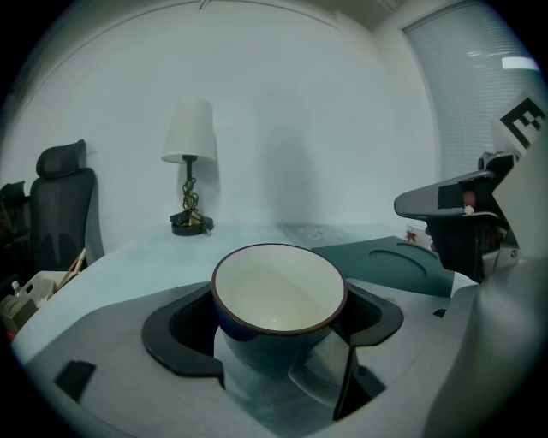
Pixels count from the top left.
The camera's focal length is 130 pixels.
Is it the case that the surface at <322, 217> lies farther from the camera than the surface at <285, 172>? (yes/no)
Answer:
Yes.
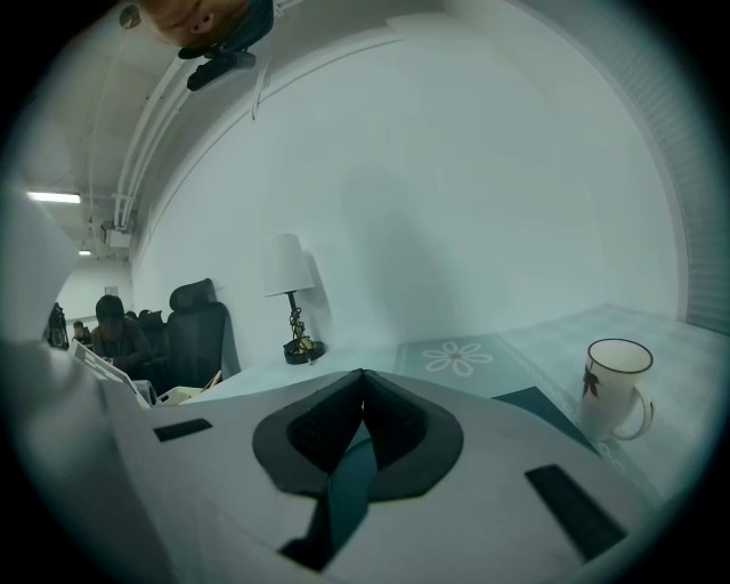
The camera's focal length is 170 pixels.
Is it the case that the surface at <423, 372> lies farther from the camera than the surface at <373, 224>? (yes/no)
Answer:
No.
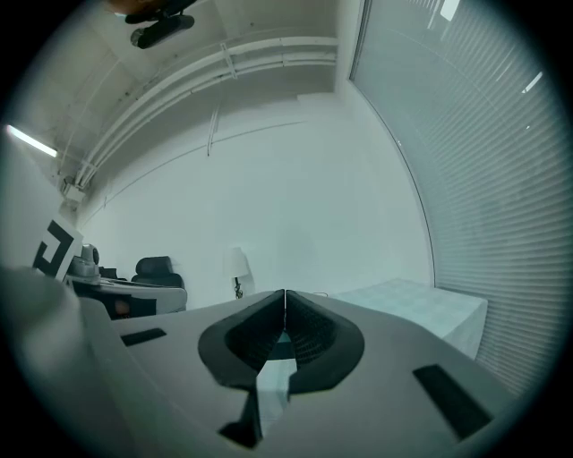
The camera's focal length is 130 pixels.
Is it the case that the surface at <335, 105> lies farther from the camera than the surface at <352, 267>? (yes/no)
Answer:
Yes.
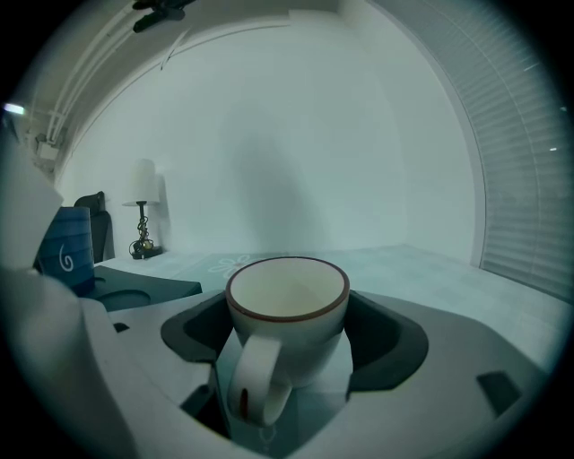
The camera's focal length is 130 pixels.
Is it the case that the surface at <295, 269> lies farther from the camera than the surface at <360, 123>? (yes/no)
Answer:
No.
